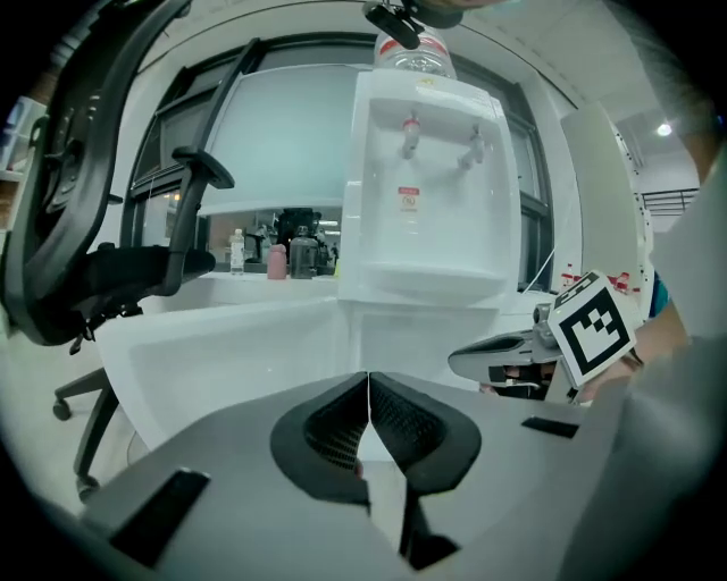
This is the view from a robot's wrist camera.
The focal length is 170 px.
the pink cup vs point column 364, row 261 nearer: Point column 364, row 261
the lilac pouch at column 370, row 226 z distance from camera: Lilac pouch not found
